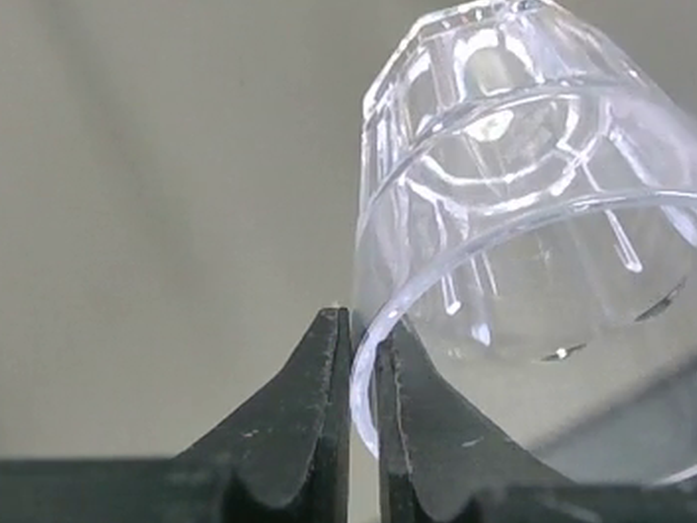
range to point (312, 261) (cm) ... 45
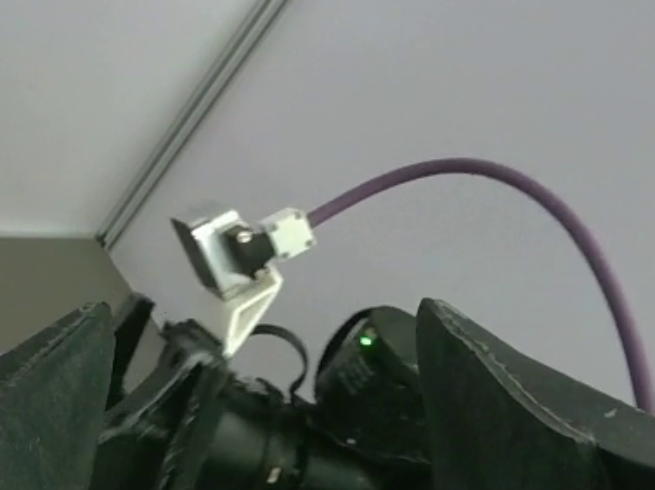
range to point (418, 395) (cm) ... 30
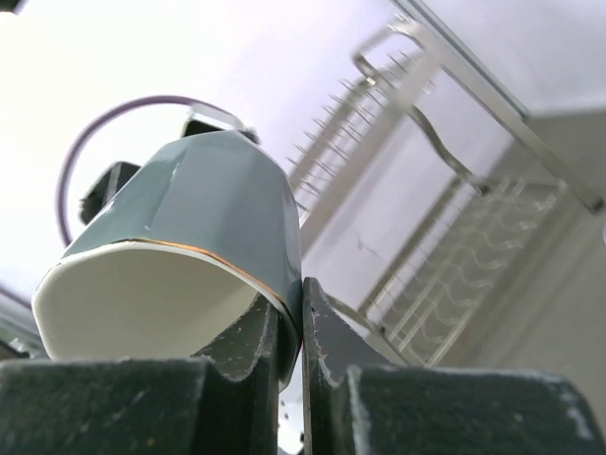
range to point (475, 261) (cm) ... 67
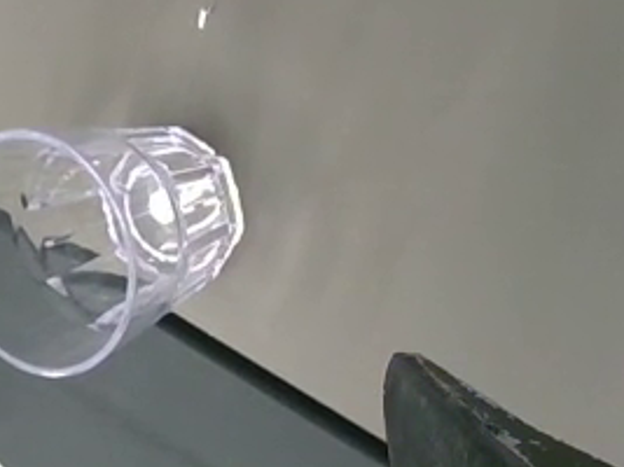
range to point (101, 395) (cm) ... 41
